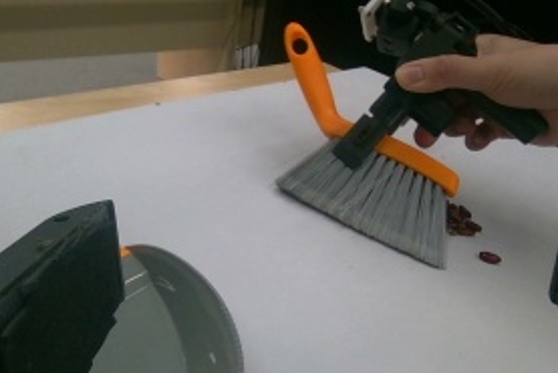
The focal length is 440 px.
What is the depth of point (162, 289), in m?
0.24
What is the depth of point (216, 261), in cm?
27.9
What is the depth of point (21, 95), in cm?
146.0
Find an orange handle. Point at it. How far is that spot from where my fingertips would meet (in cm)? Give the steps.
Where the fingertips would meet: at (329, 232), depth: about 11.2 cm
Orange handle: at (301, 49), depth: about 37.1 cm
Forward = object depth - fingertip depth = 37.1 - 11.2 = 25.9 cm
Right of the fingertips: about 0.1 cm
Down from the fingertips: about -14.0 cm
Total distance = sqrt(forward^2 + right^2 + down^2) = sqrt(25.9^2 + 0.1^2 + (-14.0)^2) = 29.4 cm
